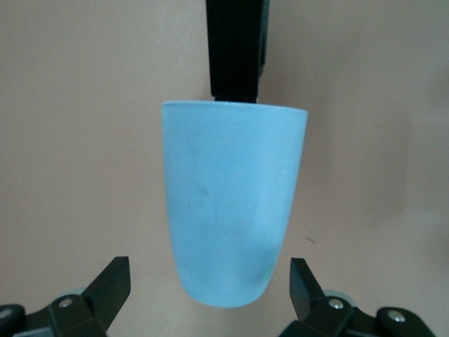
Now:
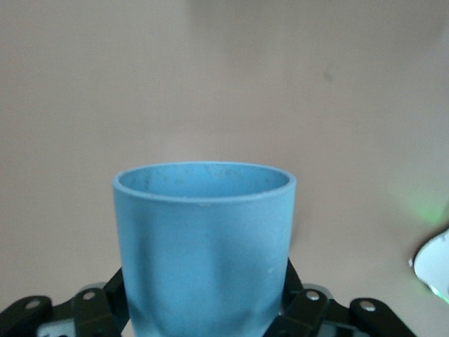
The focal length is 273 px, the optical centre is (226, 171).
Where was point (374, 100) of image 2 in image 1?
[354, 262]
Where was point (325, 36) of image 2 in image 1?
[307, 206]
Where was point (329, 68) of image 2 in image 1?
[311, 232]
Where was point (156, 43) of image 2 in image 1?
[163, 201]
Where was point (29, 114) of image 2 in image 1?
[34, 251]
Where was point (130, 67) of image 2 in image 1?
[137, 218]
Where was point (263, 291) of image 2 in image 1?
moved
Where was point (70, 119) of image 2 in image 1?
[71, 258]
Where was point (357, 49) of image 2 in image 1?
[335, 218]
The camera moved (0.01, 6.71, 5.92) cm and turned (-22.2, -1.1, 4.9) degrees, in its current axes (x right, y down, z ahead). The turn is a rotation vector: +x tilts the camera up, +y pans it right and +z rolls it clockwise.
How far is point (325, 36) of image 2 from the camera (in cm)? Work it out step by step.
Same point in image 1: (307, 206)
Lens distortion: small
With the camera's turn undone = (307, 206) rotated by (22.2, 1.1, -4.9) degrees = (314, 91)
Shift in y = 91 - 36 = 55 px
Pixels from centre = 91 - 171 = -80 px
Depth = (focal length · move down - pixels from centre · move ahead) / shift = (273 · 6.71 - (-80) · 5.92) / 55 = (1831.83 - (-473.6)) / 55 = 2305.43 / 55 = 41.9 cm
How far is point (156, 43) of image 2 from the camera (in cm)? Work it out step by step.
Same point in image 1: (163, 201)
Lens distortion: small
With the camera's turn undone = (163, 201) rotated by (22.2, 1.1, -4.9) degrees = (165, 99)
Shift in y = 99 - 43 = 56 px
Pixels from centre = 99 - 171 = -72 px
Depth = (focal length · move down - pixels from centre · move ahead) / shift = (273 · 6.71 - (-72) · 5.92) / 56 = (1831.83 - (-426.24)) / 56 = 2258.07 / 56 = 40.3 cm
